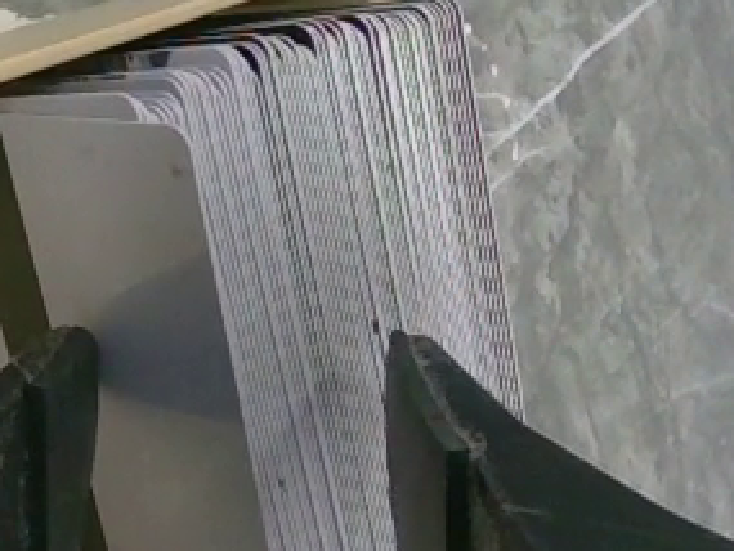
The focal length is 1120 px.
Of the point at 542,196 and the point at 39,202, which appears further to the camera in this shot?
the point at 542,196

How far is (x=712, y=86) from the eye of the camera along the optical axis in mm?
331

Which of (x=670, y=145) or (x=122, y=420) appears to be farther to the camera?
(x=670, y=145)

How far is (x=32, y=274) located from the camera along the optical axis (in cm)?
15.1

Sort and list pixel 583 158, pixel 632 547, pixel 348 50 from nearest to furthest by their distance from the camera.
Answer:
pixel 632 547 → pixel 348 50 → pixel 583 158

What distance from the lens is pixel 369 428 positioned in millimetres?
152

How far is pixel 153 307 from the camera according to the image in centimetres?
13.7

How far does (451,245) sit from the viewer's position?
0.158 meters

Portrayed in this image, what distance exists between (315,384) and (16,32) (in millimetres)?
70

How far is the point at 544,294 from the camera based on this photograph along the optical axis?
28.6cm

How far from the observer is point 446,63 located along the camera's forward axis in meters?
0.152

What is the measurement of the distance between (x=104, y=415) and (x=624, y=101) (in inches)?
7.59

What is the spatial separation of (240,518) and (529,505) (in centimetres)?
6.4

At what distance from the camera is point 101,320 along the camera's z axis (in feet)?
0.474

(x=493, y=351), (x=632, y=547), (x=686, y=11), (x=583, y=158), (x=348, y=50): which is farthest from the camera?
(x=686, y=11)

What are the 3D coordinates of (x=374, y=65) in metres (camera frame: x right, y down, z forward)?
(0.001, -0.027, 0.143)

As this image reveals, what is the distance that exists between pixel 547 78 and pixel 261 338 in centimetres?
16.0

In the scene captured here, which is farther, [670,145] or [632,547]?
[670,145]

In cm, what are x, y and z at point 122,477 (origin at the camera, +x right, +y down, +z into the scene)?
(-3.4, 2.8, 15.5)

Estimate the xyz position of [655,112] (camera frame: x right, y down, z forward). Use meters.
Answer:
(0.078, -0.045, 0.311)

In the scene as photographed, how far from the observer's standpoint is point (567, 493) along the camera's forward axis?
90 millimetres

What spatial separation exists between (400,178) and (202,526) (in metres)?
0.053

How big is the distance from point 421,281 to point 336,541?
1.44 inches
